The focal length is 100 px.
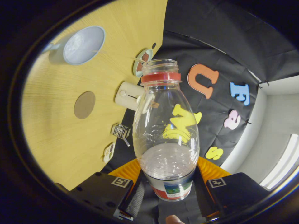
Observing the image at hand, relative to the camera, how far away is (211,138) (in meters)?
0.906

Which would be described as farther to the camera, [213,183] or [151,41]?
[151,41]

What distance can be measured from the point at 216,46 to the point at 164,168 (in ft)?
3.812

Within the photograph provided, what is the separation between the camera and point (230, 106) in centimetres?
85.8

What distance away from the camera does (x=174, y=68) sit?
0.084 metres

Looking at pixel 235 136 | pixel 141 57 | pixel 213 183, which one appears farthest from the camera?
pixel 235 136

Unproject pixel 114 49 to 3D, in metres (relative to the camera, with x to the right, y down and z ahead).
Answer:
(-0.149, -0.271, 0.306)

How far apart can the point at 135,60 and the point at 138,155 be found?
561 mm

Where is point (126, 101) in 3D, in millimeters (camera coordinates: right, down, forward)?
(-110, -55, 477)

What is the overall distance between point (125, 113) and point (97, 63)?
0.577 metres

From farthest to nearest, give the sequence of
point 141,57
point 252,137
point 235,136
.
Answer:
point 252,137, point 235,136, point 141,57

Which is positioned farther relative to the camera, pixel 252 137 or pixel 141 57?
pixel 252 137

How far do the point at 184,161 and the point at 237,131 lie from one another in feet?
4.487

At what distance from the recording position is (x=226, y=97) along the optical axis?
33.11 inches

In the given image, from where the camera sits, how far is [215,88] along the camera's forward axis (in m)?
0.822

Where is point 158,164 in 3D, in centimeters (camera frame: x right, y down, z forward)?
(0.7, 5.6, 8.3)

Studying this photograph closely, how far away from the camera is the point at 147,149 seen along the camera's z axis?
0.087m

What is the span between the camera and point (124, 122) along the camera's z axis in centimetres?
82.7

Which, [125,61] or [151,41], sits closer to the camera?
[125,61]

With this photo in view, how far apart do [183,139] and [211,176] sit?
5.7 centimetres

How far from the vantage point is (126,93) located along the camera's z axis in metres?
0.472

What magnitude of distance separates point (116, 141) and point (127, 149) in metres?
0.128

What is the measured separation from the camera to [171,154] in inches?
3.17
